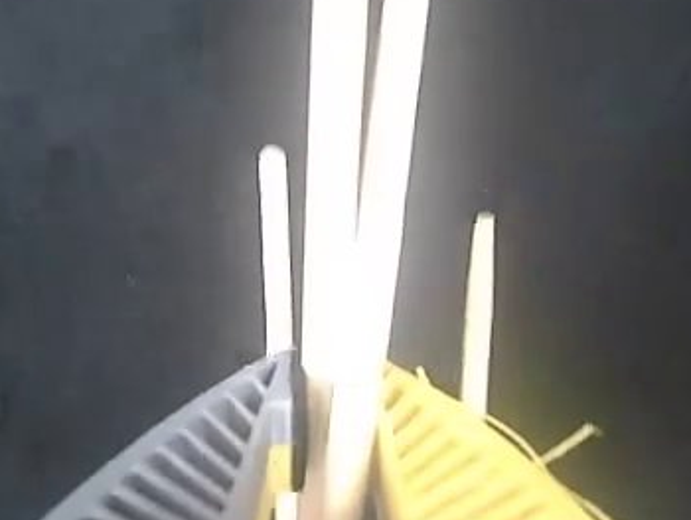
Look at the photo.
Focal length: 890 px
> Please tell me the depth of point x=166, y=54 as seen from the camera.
Approximately 0.164 m
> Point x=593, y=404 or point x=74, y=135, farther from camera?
Point x=593, y=404
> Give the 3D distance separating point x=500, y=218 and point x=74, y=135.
Approximately 0.084 m
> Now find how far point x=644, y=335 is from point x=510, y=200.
Approximately 0.047 m
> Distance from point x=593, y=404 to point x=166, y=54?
Approximately 0.121 m
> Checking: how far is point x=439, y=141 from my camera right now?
Approximately 0.174 m
